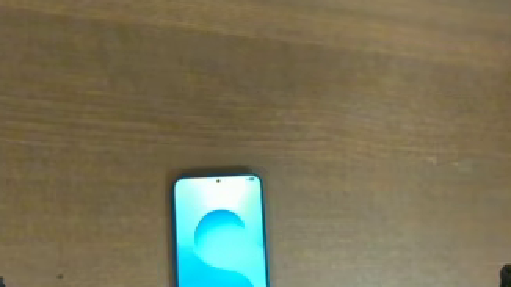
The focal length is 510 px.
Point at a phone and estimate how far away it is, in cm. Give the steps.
Location: (220, 237)
Edges: (176, 281), (267, 276)
Size in the image = √((267 − 176)² + (281 − 276)²) = 91 px
Actual size ≈ 7.4 cm
Depth = focal length × actual size ÷ size in the image = 510 × 7.4 ÷ 91 = 41.5 cm
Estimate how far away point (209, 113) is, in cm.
43.0
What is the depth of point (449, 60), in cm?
52.7
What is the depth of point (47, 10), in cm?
39.7
